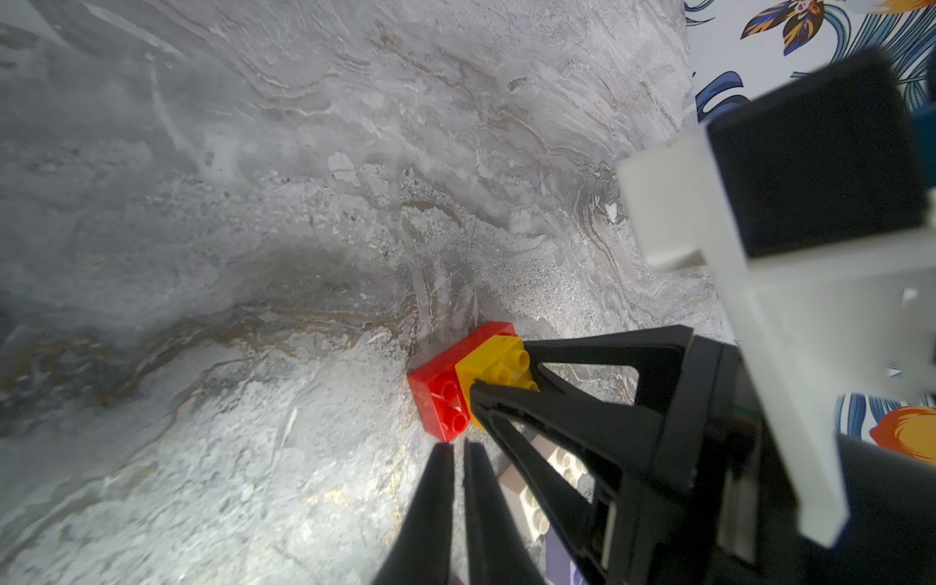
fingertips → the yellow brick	70 millimetres
